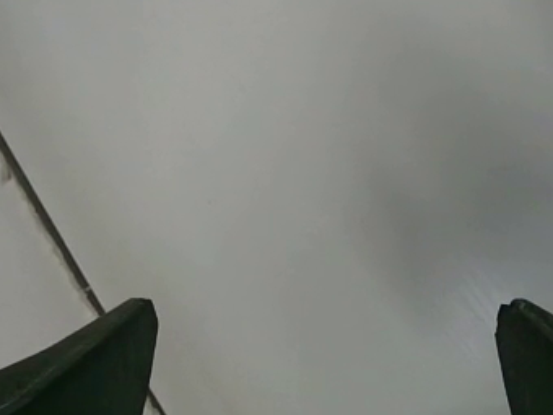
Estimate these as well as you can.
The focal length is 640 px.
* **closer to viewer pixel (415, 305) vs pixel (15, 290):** Pixel (415, 305).
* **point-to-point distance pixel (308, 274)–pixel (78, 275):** 185 mm.
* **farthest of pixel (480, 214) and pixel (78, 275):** Pixel (78, 275).
